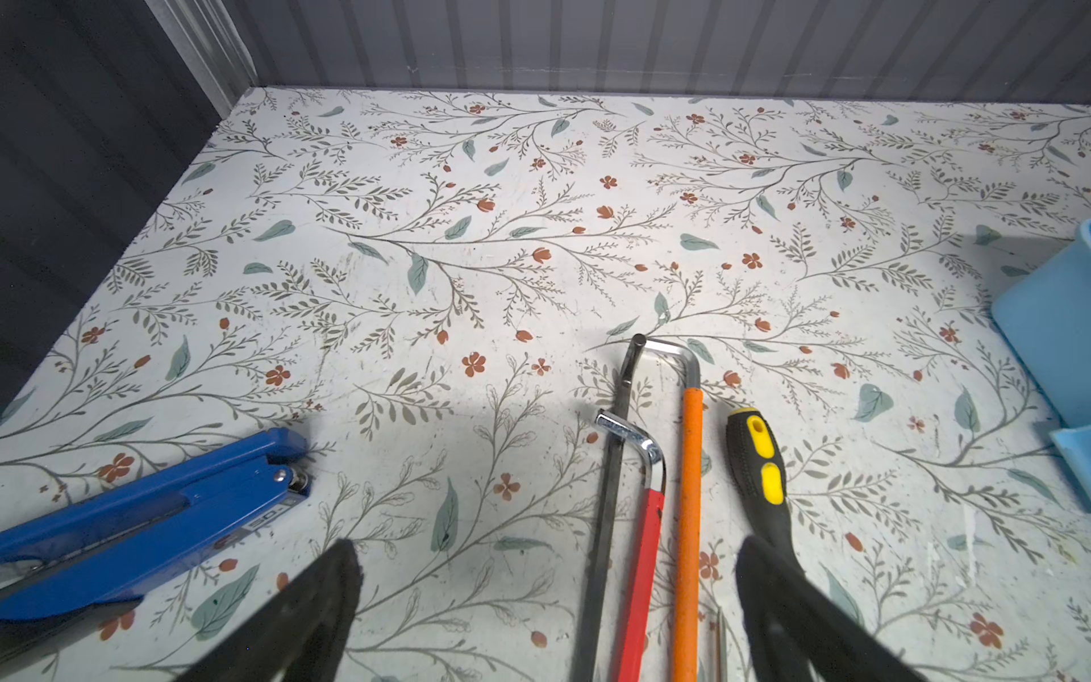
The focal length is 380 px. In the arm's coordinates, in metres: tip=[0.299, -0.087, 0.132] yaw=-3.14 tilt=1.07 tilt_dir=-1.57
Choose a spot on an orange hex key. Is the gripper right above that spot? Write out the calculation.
Orange hex key: at (688, 472)
Where the gripper would land: (541, 593)
Gap right in the image ≈ 0.084 m
Gap up in the image ≈ 0.054 m
Image right, in the arm's axes = (cos(yaw), sin(yaw)) = (cos(-3.14), sin(-3.14)) = (-1.000, -0.002)
Image up, in the arm's axes = (-sin(yaw), cos(yaw)) = (0.002, -1.000)
Move = gap right × image right + gap up × image up = 0.084 × (-1.000, -0.002) + 0.054 × (0.002, -1.000) = (-0.084, -0.054) m
Goal = tip + move = (0.299, -0.087) + (-0.084, -0.054) = (0.215, -0.141) m
Distance to move = √((-0.084)² + (-0.054)²) = 0.100 m
Lined up (within 0.02 m)? 0.100 ≥ 0.02, so no
